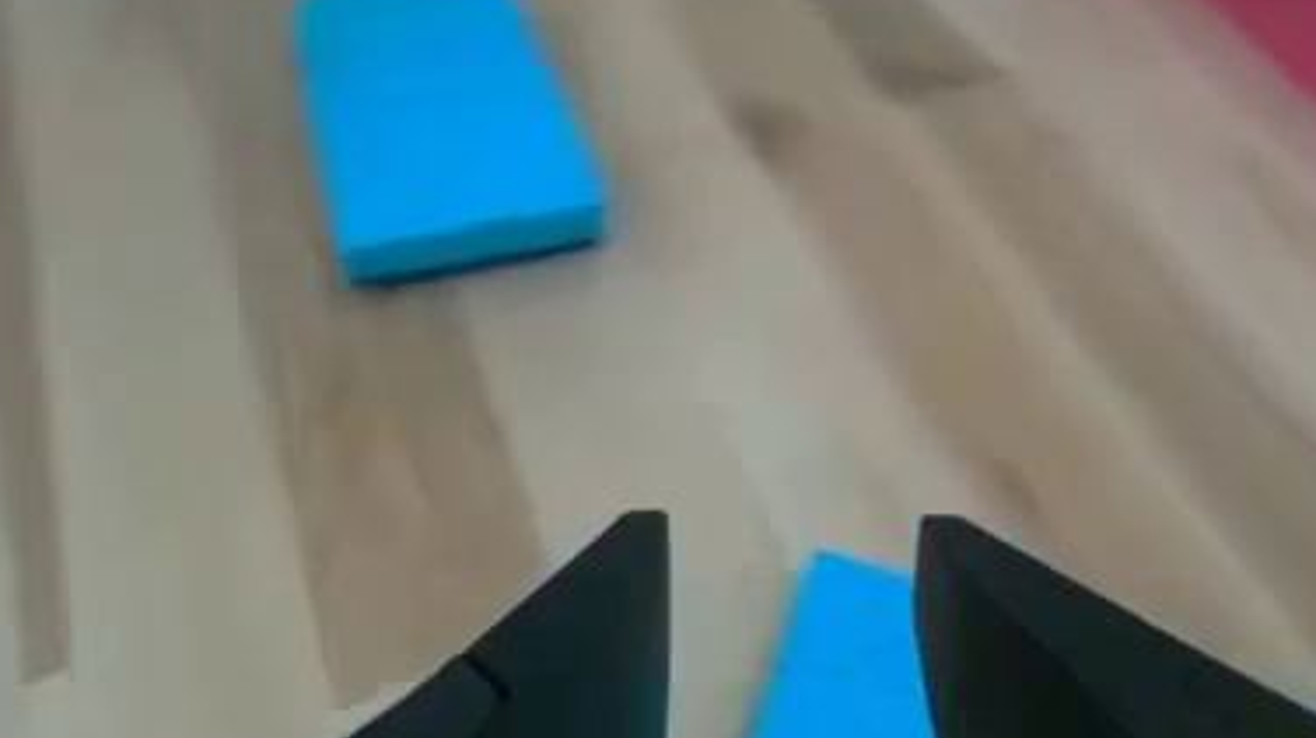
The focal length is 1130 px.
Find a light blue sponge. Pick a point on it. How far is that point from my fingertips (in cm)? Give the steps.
Where the fingertips would meet: pixel (794, 564), depth ≈ 10.9 cm
Light blue sponge: pixel (456, 169), depth ≈ 27.3 cm
Forward = object depth - fingertip depth = 27.3 - 10.9 = 16.4 cm
Right of the fingertips ≈ -6.5 cm
Down from the fingertips ≈ -6.7 cm
Distance = sqrt(forward^2 + right^2 + down^2) = sqrt(16.4^2 + (-6.5)^2 + (-6.7)^2) = 18.9 cm
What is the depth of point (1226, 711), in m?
0.066
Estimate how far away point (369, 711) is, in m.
0.207
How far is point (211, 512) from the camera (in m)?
0.231
